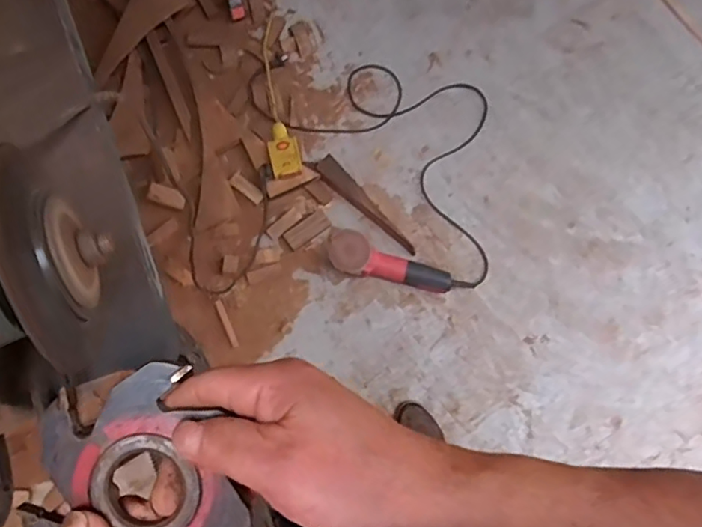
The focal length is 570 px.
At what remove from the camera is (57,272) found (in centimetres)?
24.5

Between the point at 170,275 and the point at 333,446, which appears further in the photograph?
the point at 170,275

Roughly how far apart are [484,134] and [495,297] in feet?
1.280

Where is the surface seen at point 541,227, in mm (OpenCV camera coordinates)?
(431, -82, 1367)

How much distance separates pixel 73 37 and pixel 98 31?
93.9 cm

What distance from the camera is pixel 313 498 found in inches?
9.16

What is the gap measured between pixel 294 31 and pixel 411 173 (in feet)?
1.445

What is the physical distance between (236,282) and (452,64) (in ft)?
2.397

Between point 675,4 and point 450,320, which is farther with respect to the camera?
point 675,4

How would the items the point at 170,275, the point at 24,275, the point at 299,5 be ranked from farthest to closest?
the point at 299,5
the point at 170,275
the point at 24,275

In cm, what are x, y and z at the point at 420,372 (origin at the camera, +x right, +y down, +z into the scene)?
(14.9, 24.1, 128.5)

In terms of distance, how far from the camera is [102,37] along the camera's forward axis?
1.269 m

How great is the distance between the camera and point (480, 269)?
4.333 feet

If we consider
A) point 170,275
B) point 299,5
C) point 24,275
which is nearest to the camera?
point 24,275

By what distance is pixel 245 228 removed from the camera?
4.180 ft

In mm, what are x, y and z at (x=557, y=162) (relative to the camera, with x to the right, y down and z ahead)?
(475, -238, 1393)

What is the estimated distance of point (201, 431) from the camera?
25.1cm

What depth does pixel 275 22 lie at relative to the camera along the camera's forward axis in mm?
1352

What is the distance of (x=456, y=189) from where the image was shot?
136.5 cm

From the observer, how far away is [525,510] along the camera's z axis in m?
0.258

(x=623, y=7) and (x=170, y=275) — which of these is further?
(x=623, y=7)

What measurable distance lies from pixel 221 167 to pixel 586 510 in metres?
1.129

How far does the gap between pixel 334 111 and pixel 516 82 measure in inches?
17.41
